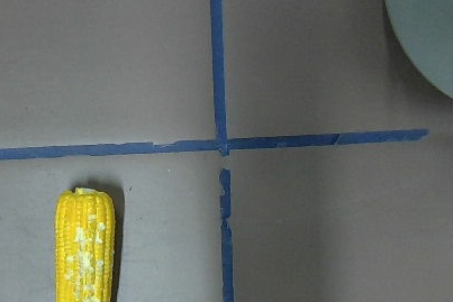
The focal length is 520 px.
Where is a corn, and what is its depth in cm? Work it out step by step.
Location: (85, 209)
Opposite edges: (55, 287), (110, 287)
Apparent size = 110 - 55 = 55 px
Real size ≈ 4.7 cm
Depth = focal length * real size / apparent size = 520 * 4.7 / 55 = 44.4 cm
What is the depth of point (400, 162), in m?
0.475
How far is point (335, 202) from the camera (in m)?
0.481
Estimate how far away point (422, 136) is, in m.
0.471
